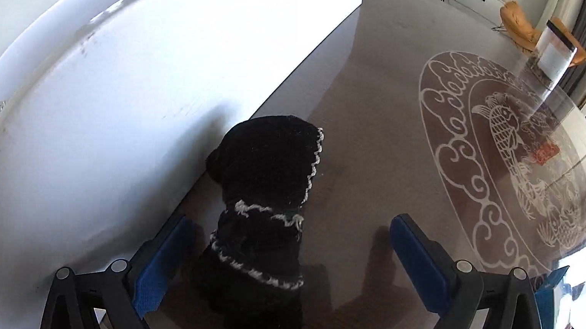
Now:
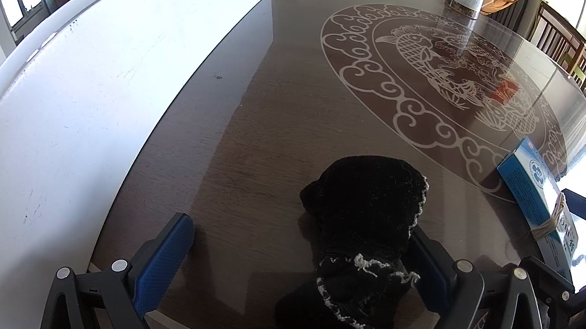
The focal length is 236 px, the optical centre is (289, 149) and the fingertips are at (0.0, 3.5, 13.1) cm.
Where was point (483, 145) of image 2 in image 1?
[534, 266]
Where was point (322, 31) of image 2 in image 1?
[420, 81]
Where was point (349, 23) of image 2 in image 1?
[447, 77]
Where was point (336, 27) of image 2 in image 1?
[434, 79]
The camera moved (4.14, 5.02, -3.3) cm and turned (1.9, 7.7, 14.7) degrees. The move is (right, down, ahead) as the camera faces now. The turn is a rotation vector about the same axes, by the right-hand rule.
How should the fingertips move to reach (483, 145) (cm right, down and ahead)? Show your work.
Same point in image 1: (534, 266)
Lens distortion: too large to triangulate
Depth by eye ≈ 15.2 cm
Right of the camera ≈ 16.7 cm
Down from the camera ≈ -0.3 cm
From the fingertips = (right, down, depth) − fingertips = (16.7, -0.3, 15.2) − (0.0, 3.5, 13.1) = (16.7, -3.8, 2.1) cm
If I closed now, would that point be between the fingertips? no
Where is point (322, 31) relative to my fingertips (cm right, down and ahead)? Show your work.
Same point in image 1: (420, 81)
Lens distortion: too large to triangulate
Depth by eye ≈ 24.6 cm
Right of the camera ≈ 3.9 cm
Down from the camera ≈ -13.6 cm
From the fingertips = (right, down, depth) − fingertips = (3.9, -13.6, 24.6) − (0.0, 3.5, 13.1) = (3.9, -17.1, 11.5) cm
If I closed now, would that point be between the fingertips? no
